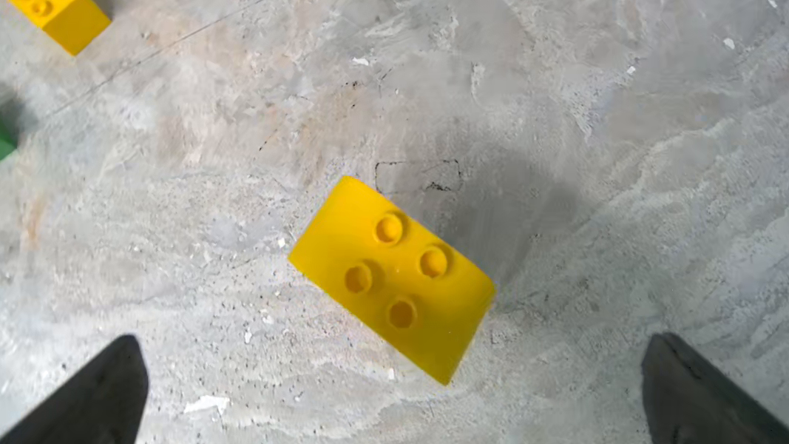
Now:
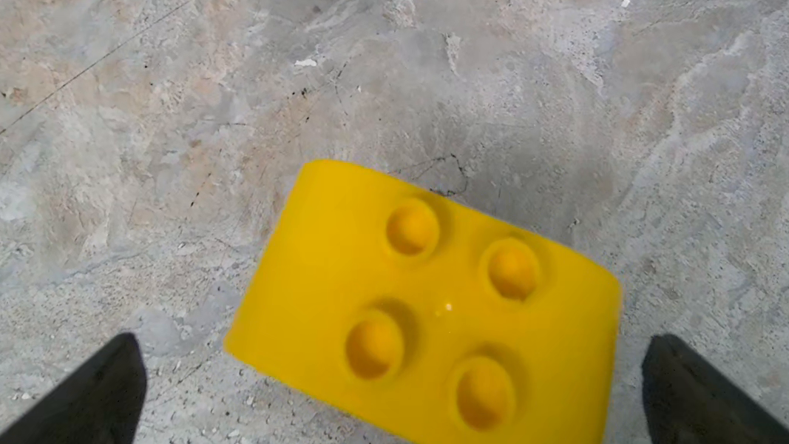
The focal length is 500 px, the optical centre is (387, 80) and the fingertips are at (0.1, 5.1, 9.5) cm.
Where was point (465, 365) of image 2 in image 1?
[398, 298]
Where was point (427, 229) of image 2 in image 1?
[396, 232]
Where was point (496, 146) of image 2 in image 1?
[491, 162]
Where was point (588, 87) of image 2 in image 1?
[578, 133]
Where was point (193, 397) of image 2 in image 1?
[240, 280]
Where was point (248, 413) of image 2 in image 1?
[275, 301]
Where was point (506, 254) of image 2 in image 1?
[431, 254]
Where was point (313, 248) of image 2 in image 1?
[332, 231]
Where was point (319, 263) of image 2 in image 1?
[338, 233]
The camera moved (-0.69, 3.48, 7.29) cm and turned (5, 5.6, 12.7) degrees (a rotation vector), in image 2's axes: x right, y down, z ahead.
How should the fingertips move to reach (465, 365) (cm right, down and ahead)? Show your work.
In image 1: (398, 298)
Lens distortion: small, but non-square pixels can throw off triangulation
Depth ≈ 7.0 cm
Right of the camera ≈ 1.1 cm
Down from the camera ≈ 3.7 cm
Offset = (right, down, depth) - fingertips = (1.1, 3.7, 7.0) - (0.1, 5.1, 9.5) = (1.0, -1.4, -2.5) cm
Would closing now pinch that exact spot? no
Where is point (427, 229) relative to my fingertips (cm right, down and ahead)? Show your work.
In image 1: (396, 232)
Lens distortion: small, but non-square pixels can throw off triangulation
Depth ≈ 7.8 cm
Right of the camera = (x - centre x) × depth / focal length = (427 - 387) × 7.8 / 500 = 0.6 cm
Down from the camera = (y - centre y) × depth / focal length = (229 - 80) × 7.8 / 500 = 2.3 cm
Offset = (right, down, depth) - fingertips = (0.6, 2.3, 7.8) - (0.1, 5.1, 9.5) = (0.5, -2.8, -1.7) cm
Would closing now pinch that exact spot? no
